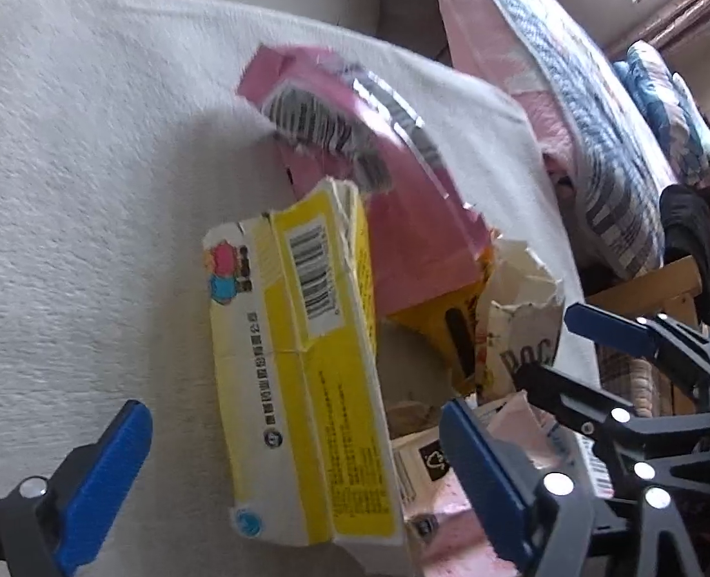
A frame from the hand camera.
far object point column 617, row 274 vs point column 147, row 177: Point column 617, row 274.
Euclidean point column 365, row 274–point column 253, row 337: 42 mm.
estimated depth of point column 196, row 541: 117 mm.
estimated 3D distance, point column 147, row 177 to point column 617, row 274: 593 mm.
point column 253, row 337 distance from lens: 127 mm.
nearer item, point column 620, row 458 vs point column 211, row 436: Point column 620, row 458.
